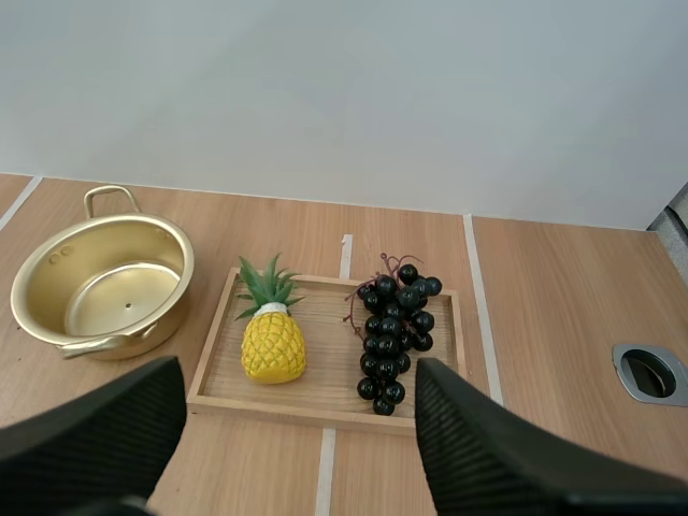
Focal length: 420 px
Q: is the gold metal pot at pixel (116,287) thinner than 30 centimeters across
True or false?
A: True
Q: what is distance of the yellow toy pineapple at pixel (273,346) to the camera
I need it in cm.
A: 37.4 centimeters
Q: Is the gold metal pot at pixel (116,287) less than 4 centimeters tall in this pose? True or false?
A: False
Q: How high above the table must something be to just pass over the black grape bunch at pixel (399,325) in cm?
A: 6.9 centimeters
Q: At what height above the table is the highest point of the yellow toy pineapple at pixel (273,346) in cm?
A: 6.6 centimeters
